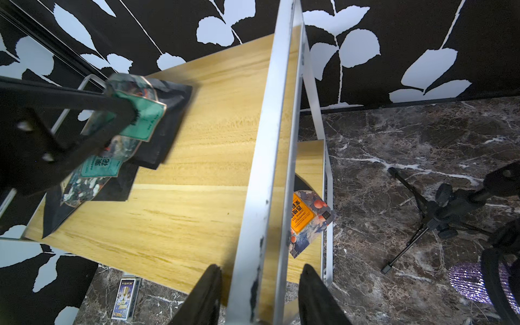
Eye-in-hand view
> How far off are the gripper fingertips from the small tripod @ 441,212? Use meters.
0.313 m
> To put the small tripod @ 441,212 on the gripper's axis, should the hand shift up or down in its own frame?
down
